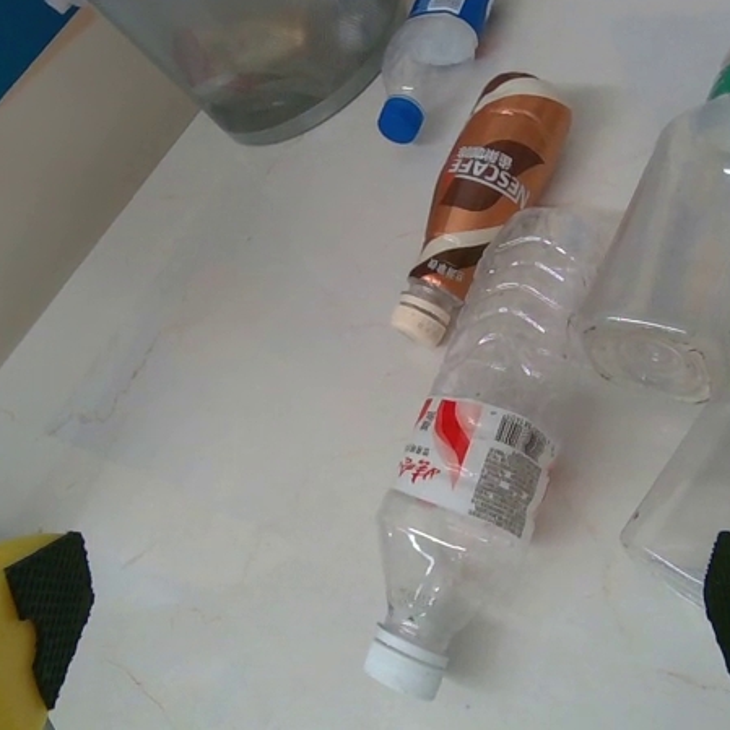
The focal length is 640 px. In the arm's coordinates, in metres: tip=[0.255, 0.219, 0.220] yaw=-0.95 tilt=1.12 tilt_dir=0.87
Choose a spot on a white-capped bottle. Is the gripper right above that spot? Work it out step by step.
White-capped bottle: at (478, 446)
Going straight down, the gripper lands at: (637, 693)
Error right in the image ≈ -0.037 m
Error up in the image ≈ 0.086 m
Image right, in the arm's axes = (cos(yaw), sin(yaw)) = (cos(-0.95), sin(-0.95)) = (0.582, -0.813)
Image up, in the arm's axes = (-sin(yaw), cos(yaw)) = (0.813, 0.582)
Move = error right · image right + error up · image up = -0.037 · (0.582, -0.813) + 0.086 · (0.813, 0.582) = (0.048, 0.080) m
New position = tip + move = (0.255, 0.219) + (0.048, 0.080) = (0.303, 0.299) m
Distance to move = √(0.048² + 0.080²) = 0.093 m
Lined up (within 0.02 m)? 0.093 ≥ 0.02, so no
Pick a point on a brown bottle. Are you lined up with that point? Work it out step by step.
Brown bottle: at (486, 192)
Going straight down, the gripper lands at: (637, 693)
Error right in the image ≈ -0.025 m
Error up in the image ≈ 0.243 m
Image right, in the arm's axes = (cos(yaw), sin(yaw)) = (cos(-0.95), sin(-0.95)) = (0.582, -0.813)
Image up, in the arm's axes = (-sin(yaw), cos(yaw)) = (0.813, 0.582)
Move = error right · image right + error up · image up = -0.025 · (0.582, -0.813) + 0.243 · (0.813, 0.582) = (0.183, 0.162) m
New position = tip + move = (0.255, 0.219) + (0.183, 0.162) = (0.438, 0.381) m
Distance to move = √(0.183² + 0.162²) = 0.244 m
Lined up (within 0.02 m)? 0.244 ≥ 0.02, so no
